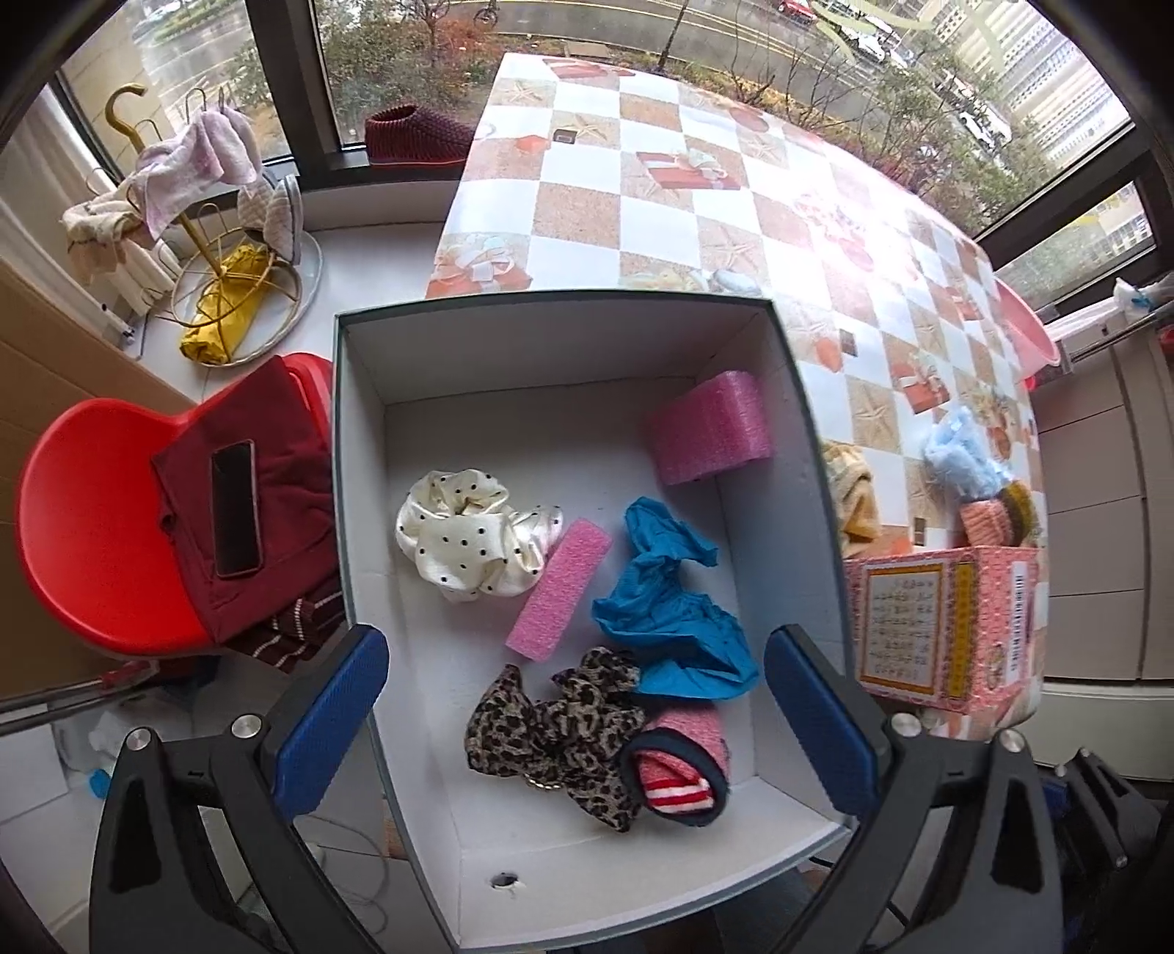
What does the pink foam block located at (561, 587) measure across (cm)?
Best guess: 2 cm.
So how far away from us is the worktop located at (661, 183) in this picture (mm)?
Estimated at 316 mm.
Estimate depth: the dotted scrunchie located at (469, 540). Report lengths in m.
The camera is 0.19 m from the dotted scrunchie located at (469, 540).
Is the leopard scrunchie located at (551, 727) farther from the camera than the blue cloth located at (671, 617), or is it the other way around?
The blue cloth, it's more distant.
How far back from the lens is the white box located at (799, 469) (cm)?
Somewhere near 20 cm.
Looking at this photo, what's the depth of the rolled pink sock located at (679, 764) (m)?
The camera is 0.19 m from the rolled pink sock located at (679, 764).
